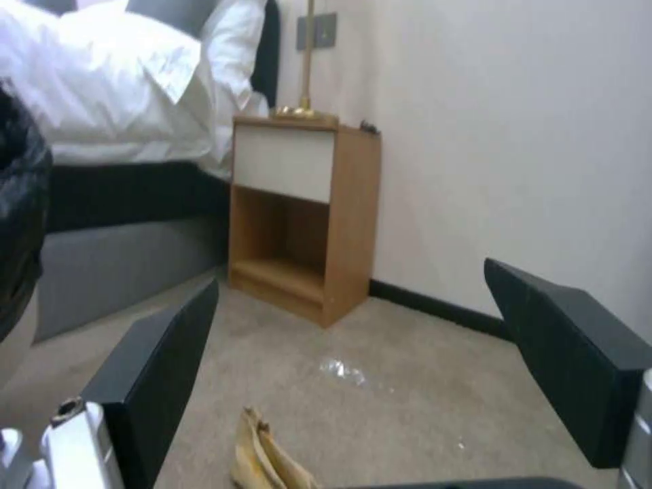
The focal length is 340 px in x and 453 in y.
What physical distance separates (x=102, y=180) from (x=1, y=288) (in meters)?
0.60

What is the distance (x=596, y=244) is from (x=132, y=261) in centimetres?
127.5

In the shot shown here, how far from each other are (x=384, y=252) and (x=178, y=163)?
719 millimetres

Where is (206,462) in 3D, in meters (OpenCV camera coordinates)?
(-0.188, 0.264, 0.526)

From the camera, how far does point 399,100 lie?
1132 millimetres

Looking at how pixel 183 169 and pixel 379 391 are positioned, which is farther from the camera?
pixel 183 169

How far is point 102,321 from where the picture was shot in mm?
858

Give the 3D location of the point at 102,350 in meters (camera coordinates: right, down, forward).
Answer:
(-0.510, 0.187, 0.757)

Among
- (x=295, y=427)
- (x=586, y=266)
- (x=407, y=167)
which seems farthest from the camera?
(x=407, y=167)

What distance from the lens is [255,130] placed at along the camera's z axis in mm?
1020

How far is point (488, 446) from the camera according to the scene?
2.040 ft

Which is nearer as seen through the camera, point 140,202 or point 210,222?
point 140,202

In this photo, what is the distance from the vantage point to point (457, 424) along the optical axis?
66.9 centimetres

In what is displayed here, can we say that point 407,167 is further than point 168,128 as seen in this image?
Yes

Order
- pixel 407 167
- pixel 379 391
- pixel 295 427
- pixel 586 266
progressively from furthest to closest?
pixel 407 167
pixel 586 266
pixel 379 391
pixel 295 427

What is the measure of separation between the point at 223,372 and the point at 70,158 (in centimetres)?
48.7

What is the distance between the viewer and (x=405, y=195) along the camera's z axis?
3.768 ft

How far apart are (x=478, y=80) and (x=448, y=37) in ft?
0.46

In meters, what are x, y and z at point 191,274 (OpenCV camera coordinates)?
(-0.467, 0.086, 1.159)

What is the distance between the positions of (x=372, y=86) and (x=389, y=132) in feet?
0.45

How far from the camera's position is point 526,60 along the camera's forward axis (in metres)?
0.94

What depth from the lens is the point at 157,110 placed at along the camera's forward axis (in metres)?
0.85

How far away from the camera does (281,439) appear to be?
584 mm
